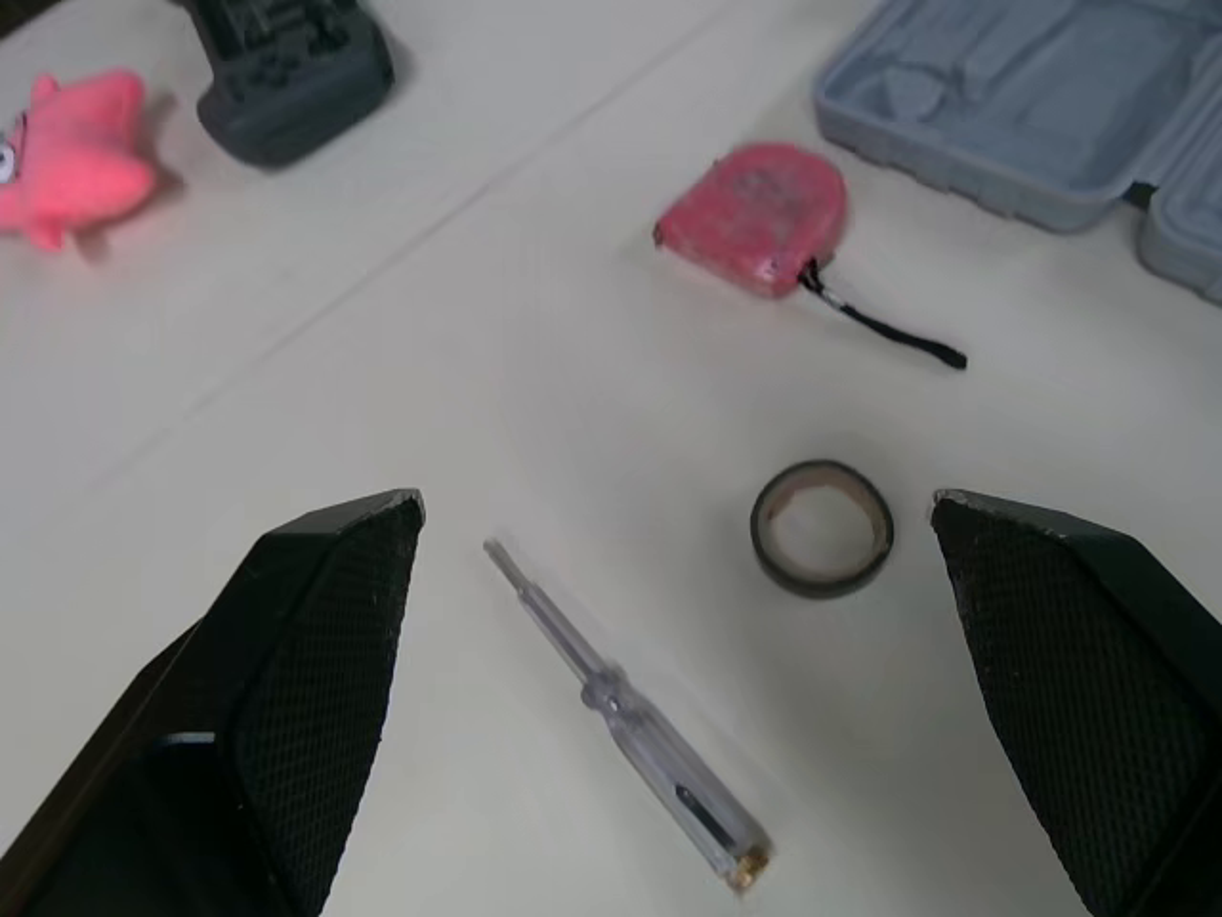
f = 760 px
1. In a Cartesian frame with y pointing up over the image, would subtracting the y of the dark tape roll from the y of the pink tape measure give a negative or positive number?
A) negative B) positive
B
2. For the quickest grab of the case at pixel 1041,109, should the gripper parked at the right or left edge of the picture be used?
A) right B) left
A
